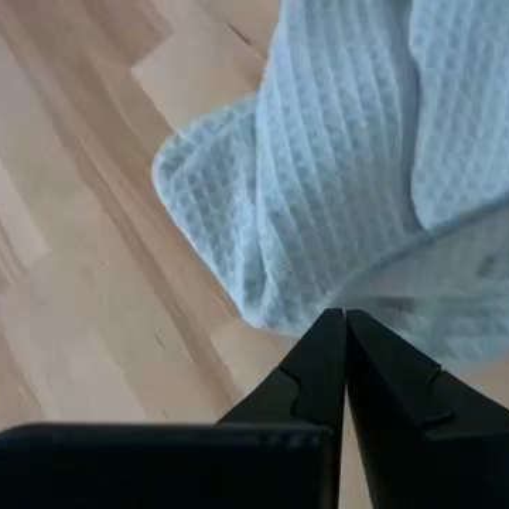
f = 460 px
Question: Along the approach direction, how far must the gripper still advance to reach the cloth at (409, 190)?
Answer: The approach-axis offset between the TCP and the cloth is 9 cm.

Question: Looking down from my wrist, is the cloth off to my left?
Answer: Nope.

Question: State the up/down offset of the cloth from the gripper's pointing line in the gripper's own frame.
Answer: Relative to where the jaws point in the wrist view, the cloth is 2 cm up.

